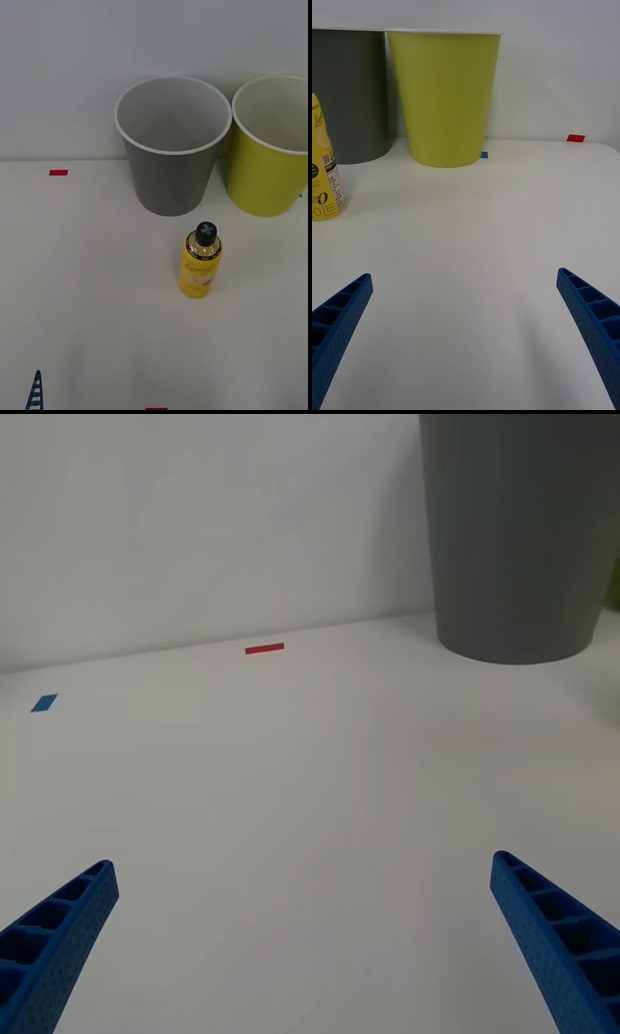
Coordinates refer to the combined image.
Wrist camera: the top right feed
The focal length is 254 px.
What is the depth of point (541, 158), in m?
0.558
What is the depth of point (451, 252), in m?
0.307
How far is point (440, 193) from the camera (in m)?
0.423
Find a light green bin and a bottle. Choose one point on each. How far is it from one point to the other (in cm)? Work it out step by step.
Light green bin: pixel (445, 96), depth ≈ 41.7 cm
Bottle: pixel (323, 167), depth ≈ 31.6 cm
Offset across the image ≈ 19.9 cm
Depth offset = 41.7 - 31.6 = 10.1 cm
Straight-line distance = sqrt(offset across the image^2 + depth offset^2) = sqrt(19.9^2 + 10.1^2) = 22.3 cm
